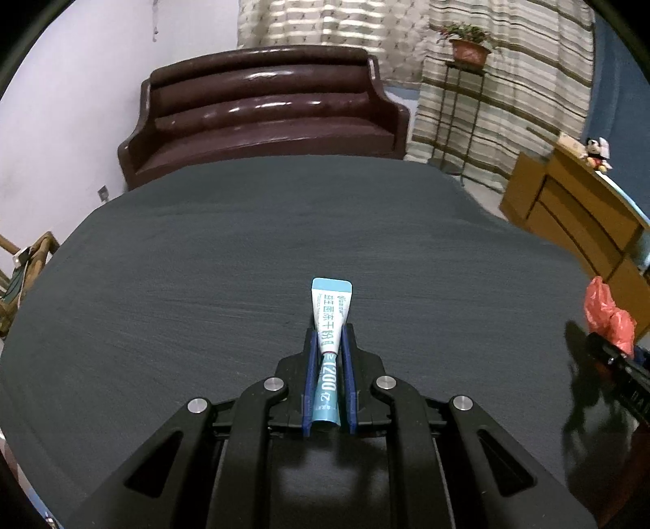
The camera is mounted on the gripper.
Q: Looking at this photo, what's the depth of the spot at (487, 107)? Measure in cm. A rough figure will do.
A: 127 centimetres
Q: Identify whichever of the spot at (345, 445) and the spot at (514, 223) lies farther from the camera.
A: The spot at (514, 223)
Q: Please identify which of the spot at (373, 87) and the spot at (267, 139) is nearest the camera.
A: The spot at (267, 139)
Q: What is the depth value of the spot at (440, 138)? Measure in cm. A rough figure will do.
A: 161 centimetres
